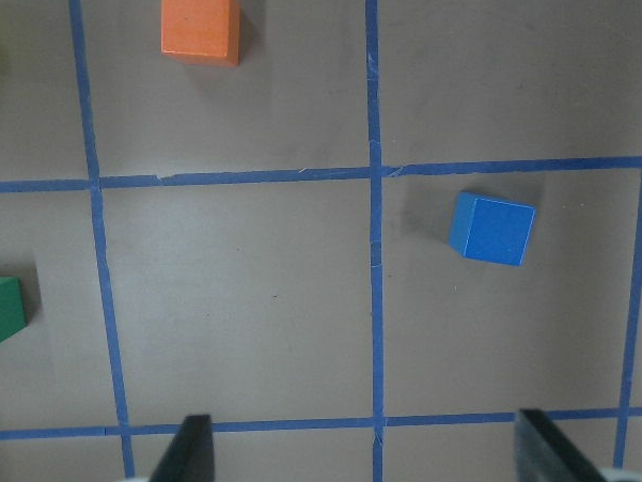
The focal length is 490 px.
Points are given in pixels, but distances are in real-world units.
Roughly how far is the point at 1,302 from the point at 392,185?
35.2cm

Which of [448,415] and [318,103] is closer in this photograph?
[318,103]

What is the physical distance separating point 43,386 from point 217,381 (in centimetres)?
16.6

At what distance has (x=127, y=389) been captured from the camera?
18.58 inches

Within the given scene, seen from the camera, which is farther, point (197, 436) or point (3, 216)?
point (3, 216)

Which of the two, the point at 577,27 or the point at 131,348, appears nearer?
the point at 577,27

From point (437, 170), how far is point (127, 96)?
272 millimetres

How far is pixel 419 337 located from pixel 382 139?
18.5cm

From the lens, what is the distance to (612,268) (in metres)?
0.446

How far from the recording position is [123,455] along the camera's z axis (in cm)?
48.6

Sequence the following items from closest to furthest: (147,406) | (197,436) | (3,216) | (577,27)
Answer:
1. (197,436)
2. (577,27)
3. (3,216)
4. (147,406)

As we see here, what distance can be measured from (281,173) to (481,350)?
247 millimetres

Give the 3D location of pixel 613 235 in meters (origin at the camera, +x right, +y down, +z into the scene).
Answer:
(0.264, -0.005, 0.440)

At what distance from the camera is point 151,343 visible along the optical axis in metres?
0.463

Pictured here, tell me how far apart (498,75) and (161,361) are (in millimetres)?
396

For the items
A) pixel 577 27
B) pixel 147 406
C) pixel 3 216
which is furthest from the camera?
pixel 147 406

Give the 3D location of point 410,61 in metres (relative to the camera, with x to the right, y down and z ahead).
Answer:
(0.075, -0.150, 0.412)

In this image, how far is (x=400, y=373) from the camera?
46.7 cm

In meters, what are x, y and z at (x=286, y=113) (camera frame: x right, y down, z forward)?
(-0.029, -0.108, 0.421)

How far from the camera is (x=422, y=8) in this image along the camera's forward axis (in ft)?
1.326

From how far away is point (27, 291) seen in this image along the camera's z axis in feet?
1.487

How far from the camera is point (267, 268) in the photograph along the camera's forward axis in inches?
17.65

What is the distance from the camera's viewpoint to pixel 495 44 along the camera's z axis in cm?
40.9
